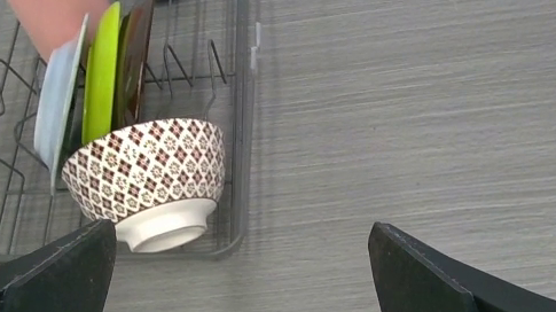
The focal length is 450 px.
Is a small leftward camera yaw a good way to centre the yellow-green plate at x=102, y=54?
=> Yes.
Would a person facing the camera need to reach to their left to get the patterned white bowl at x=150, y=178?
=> No.
